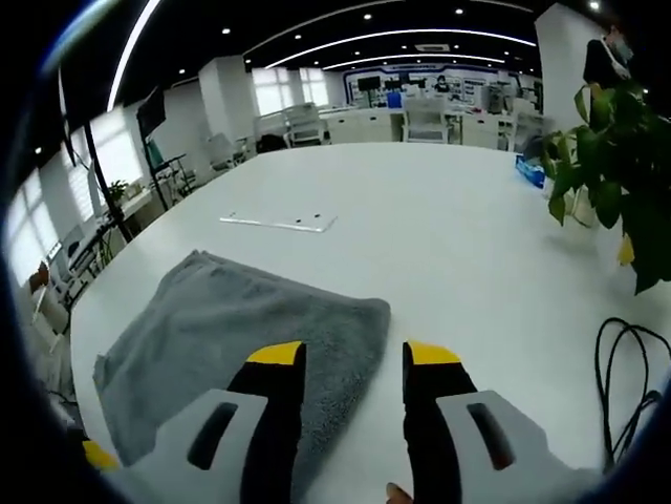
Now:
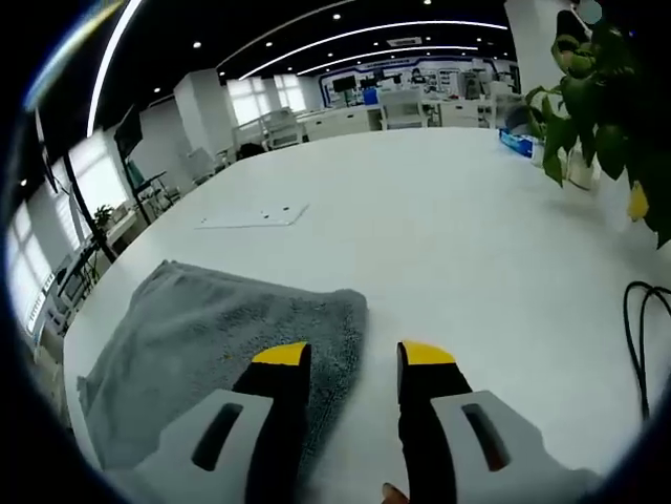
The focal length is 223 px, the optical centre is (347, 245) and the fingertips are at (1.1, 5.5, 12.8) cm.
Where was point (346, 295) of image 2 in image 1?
[376, 303]
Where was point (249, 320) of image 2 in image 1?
[289, 317]
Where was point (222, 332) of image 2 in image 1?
[263, 325]
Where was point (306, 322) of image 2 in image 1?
[340, 324]
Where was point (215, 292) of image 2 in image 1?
[253, 287]
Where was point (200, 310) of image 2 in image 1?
[239, 302]
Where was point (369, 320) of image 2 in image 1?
[391, 326]
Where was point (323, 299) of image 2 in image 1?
[355, 304]
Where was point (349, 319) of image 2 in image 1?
[375, 324]
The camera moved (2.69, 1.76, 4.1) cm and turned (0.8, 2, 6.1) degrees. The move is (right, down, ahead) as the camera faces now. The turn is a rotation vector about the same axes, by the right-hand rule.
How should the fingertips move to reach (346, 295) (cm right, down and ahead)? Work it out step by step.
Same point in image 1: (376, 303)
Lens distortion: small
Without the rotation = (376, 303) rotated by (-0.8, -2, -6.1) degrees = (374, 303)
Disparity in x = 374 - 346 = 28 px
Pixels from centre = 374 - 347 = 27 px
Depth = (focal length · move right - pixels from centre · move ahead) / disparity = (223 · 2.69 - 27 · 4.1) / 28 = (599.87 - 110.7) / 28 = 489.17 / 28 = 17.5 cm
Right of the camera = (x - centre x) · depth / focal length = (346 - 347) · 17.5 / 223 = -0.1 cm
Down from the camera = (y - centre y) · depth / focal length = (295 - 245) · 17.5 / 223 = 3.9 cm
From the fingertips = (right, down, depth) - fingertips = (-0.1, 3.9, 17.5) - (1.1, 5.5, 12.8) = (-1.2, -1.6, 4.7) cm
Is that point where the fingertips would close? no
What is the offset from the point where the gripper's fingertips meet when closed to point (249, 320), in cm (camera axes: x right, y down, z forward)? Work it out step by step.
Same point in image 1: (289, 317)
Lens distortion: too large to triangulate
Depth by eye ≈ 17.7 cm
Right of the camera ≈ -8.8 cm
Down from the camera ≈ 6.8 cm
From the fingertips = (right, down, depth) - fingertips = (-8.8, 6.8, 17.7) - (1.1, 5.5, 12.8) = (-9.9, 1.3, 4.9) cm
Is that point where the fingertips would close? no
